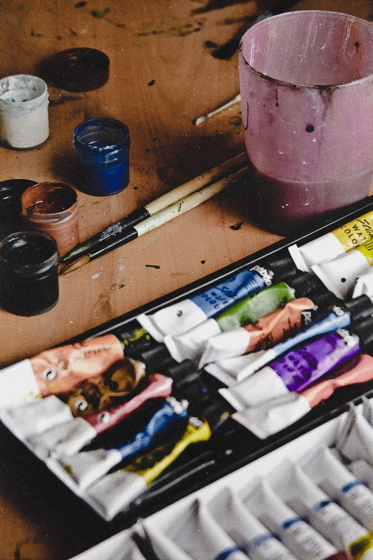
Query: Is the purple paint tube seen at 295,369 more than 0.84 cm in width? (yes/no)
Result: Yes.
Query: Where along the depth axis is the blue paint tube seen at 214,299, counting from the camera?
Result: 52.8 cm.
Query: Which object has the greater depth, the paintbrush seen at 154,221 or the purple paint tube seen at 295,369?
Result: The paintbrush.
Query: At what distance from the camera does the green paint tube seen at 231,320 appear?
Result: 52.2 cm.
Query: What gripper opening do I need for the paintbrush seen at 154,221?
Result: 0.7 cm.
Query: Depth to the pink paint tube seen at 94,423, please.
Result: 47.0 cm.
